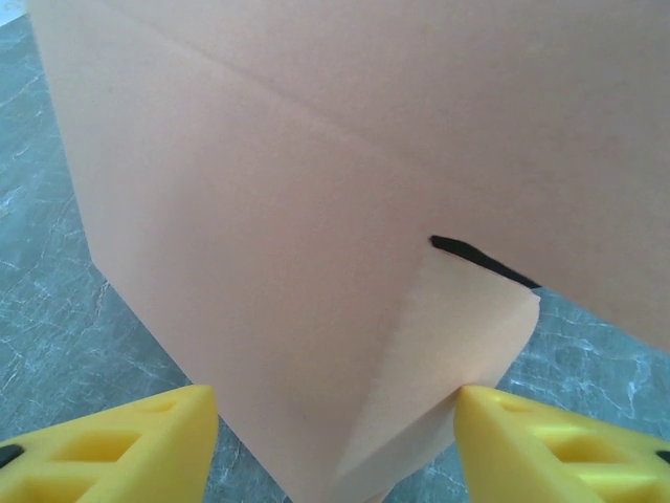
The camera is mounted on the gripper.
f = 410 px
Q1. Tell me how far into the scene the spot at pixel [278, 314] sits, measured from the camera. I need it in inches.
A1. 4 inches

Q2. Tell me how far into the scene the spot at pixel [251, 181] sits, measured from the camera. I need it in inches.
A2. 4 inches

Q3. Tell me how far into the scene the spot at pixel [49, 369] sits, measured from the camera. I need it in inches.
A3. 8 inches

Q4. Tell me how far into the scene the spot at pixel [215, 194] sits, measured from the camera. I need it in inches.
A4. 4 inches

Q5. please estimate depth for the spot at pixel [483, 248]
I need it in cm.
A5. 6 centimeters

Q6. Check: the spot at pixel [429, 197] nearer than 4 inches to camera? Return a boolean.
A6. true

